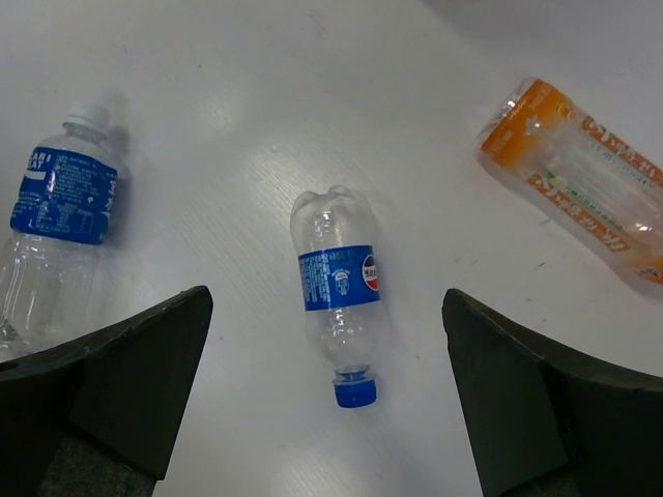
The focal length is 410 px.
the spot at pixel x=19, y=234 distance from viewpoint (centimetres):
30.6
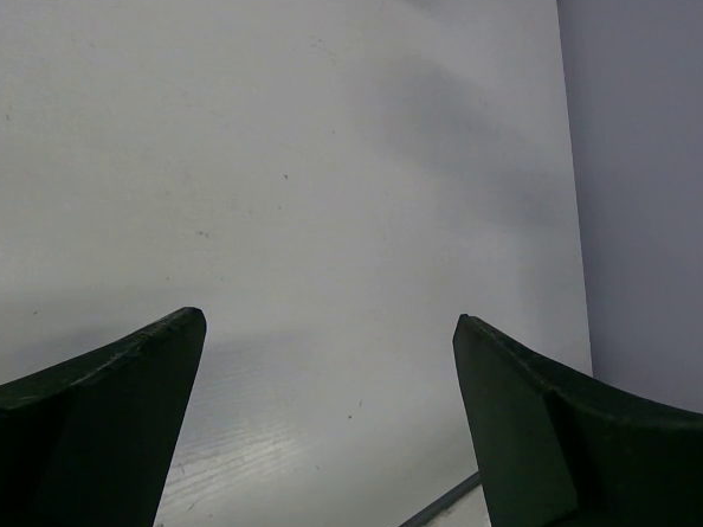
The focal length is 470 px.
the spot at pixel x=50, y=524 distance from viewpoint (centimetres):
7.5
